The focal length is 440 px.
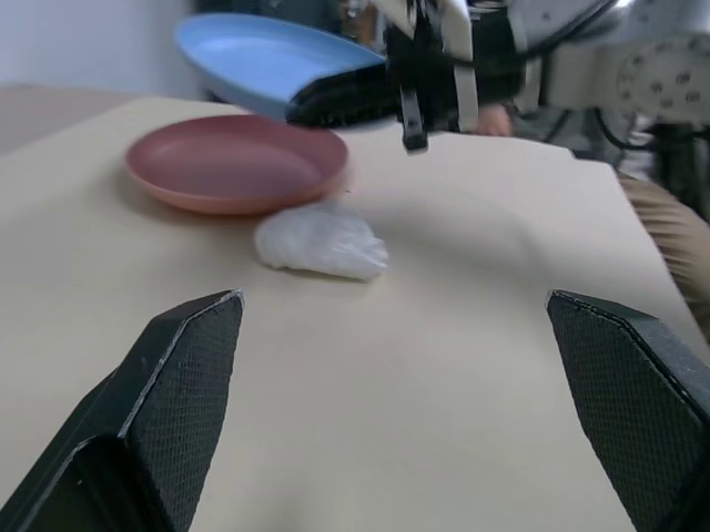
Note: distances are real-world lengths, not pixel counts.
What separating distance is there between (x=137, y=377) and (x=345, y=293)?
0.706ft

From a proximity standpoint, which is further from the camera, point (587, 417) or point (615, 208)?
point (615, 208)

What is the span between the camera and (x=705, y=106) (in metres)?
0.223

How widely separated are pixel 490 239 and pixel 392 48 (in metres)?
0.163

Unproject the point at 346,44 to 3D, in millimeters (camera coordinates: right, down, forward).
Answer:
(-7, -199, 381)

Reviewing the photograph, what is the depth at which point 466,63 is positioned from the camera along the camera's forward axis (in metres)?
0.227

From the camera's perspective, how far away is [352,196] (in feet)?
1.233

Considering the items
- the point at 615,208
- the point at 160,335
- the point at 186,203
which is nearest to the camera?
the point at 160,335

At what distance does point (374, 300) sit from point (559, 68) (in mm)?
172

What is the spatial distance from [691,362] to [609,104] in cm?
23.1

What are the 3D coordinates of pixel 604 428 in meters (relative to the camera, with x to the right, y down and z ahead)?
(0.046, 0.029, 0.079)

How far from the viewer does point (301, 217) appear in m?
0.293

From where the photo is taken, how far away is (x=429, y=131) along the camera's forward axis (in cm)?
26.3

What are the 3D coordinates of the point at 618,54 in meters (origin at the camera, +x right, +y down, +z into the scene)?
(0.141, -0.115, 0.229)

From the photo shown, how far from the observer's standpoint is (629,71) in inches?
9.10

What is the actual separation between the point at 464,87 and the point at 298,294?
154 millimetres

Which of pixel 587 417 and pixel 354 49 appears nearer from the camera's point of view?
pixel 587 417

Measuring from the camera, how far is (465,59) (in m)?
0.226

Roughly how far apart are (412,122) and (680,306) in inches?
8.55

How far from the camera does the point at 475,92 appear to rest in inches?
9.32

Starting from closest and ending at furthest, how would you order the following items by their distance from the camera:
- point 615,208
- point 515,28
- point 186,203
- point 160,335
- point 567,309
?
point 160,335
point 567,309
point 515,28
point 186,203
point 615,208

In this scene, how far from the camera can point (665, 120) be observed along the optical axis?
24.0 centimetres

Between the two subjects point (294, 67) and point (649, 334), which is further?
point (294, 67)
